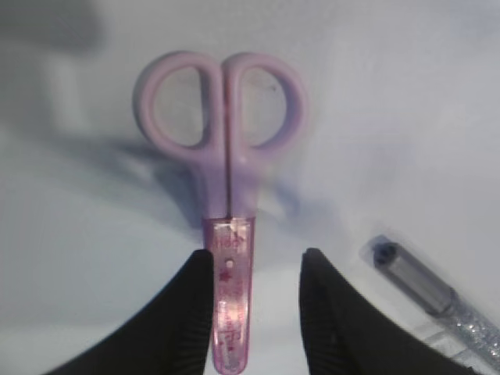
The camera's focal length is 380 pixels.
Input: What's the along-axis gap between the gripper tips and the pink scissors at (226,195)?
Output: 2.1 centimeters
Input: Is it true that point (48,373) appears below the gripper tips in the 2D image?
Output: Yes
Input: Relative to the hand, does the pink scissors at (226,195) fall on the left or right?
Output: Left
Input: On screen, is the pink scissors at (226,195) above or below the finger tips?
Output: Above
